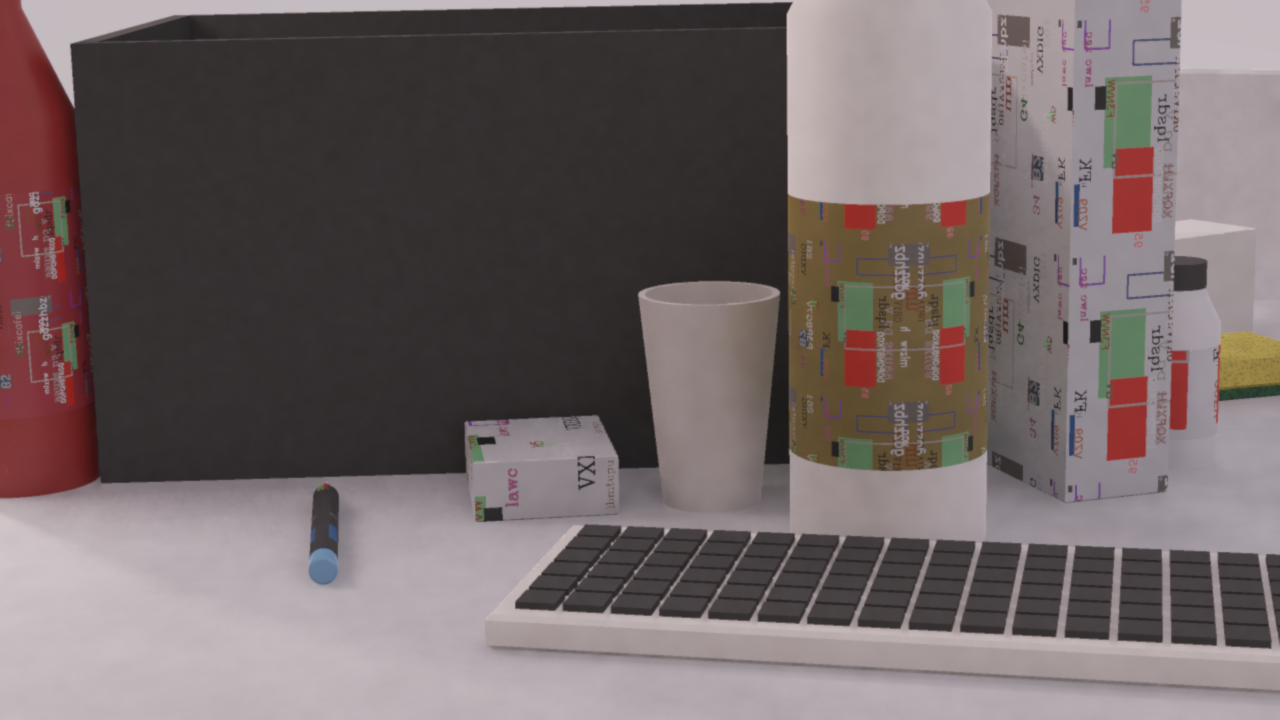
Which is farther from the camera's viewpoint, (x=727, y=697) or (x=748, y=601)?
(x=748, y=601)

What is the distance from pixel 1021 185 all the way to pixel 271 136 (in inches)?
14.37

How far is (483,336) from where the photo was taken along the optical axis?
110.8 centimetres

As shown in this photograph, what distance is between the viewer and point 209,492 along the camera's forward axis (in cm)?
109.4

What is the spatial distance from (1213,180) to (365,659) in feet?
6.748

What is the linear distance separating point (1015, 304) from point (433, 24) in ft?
1.507

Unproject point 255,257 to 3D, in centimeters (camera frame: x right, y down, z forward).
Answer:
(-19.0, -5.1, 109.6)

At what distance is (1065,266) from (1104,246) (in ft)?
0.067

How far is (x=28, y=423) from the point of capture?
1086 millimetres

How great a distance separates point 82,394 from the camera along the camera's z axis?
1.106 m

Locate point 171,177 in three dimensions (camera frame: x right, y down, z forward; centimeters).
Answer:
(-23.0, -9.0, 108.7)

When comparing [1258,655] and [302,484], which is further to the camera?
[302,484]

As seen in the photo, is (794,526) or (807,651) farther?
(794,526)

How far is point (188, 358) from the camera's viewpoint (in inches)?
43.50

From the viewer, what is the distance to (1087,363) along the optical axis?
1.032 m

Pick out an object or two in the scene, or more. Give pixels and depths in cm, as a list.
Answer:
- cup (710, 389): 102.1 cm

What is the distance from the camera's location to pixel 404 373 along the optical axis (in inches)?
43.73

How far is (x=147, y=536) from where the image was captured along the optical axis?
1.019m
